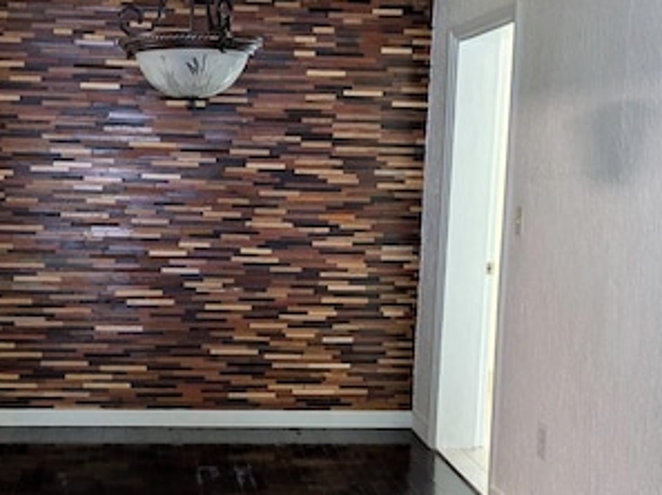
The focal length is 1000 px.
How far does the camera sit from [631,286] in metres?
3.25

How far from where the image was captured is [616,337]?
335 centimetres

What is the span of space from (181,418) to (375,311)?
4.06 feet

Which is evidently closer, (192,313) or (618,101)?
(618,101)

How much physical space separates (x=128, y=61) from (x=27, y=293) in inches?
53.7

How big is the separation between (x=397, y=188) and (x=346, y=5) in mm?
1017

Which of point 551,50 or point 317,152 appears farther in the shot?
point 317,152

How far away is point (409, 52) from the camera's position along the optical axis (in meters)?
5.55

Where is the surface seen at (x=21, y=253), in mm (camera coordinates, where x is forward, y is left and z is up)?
(5275, 1682, -26)

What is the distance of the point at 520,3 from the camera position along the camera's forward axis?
4274mm

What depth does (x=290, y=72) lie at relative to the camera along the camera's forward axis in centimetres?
545

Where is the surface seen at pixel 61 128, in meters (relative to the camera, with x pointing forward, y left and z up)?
(5.26, 1.44, 0.64)

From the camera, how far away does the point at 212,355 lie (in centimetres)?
549

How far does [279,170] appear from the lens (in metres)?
5.49

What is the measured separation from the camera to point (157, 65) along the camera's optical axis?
2710mm

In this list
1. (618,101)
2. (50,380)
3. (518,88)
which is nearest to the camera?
(618,101)

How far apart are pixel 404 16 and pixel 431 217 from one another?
1.08 meters

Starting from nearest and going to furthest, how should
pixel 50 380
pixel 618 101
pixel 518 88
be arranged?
pixel 618 101 < pixel 518 88 < pixel 50 380

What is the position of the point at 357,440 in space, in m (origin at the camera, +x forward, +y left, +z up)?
(5.42, -0.14, -1.05)

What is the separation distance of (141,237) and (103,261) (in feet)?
0.81

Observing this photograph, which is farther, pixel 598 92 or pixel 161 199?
pixel 161 199

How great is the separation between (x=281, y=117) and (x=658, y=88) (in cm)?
264

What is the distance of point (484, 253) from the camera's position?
5.33 meters
